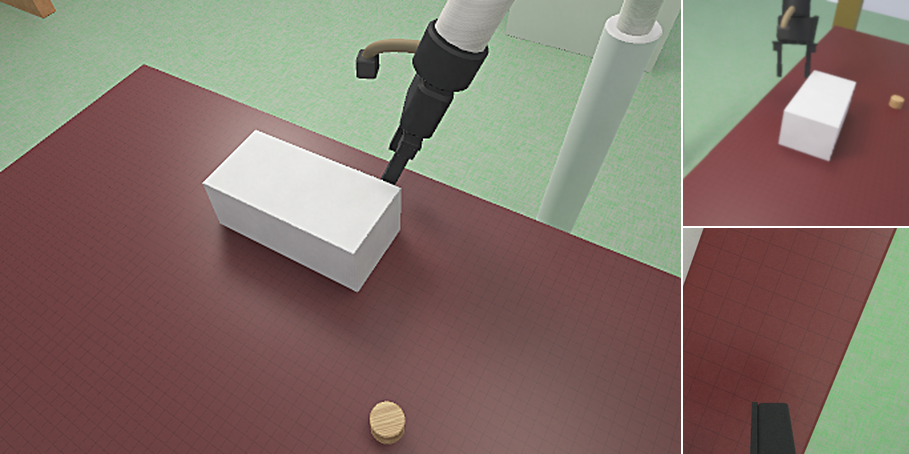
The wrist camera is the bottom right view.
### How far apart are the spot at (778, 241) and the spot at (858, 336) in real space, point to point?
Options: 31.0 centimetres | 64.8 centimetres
64.8 centimetres

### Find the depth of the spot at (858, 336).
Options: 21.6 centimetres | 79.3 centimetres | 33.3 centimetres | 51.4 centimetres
79.3 centimetres

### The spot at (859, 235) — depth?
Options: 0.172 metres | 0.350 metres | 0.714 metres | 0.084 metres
0.172 metres

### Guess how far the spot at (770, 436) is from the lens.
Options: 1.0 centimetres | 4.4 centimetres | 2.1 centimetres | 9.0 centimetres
9.0 centimetres

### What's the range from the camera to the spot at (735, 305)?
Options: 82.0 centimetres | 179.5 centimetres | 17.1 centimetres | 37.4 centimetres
17.1 centimetres

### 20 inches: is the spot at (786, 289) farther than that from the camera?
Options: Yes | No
No

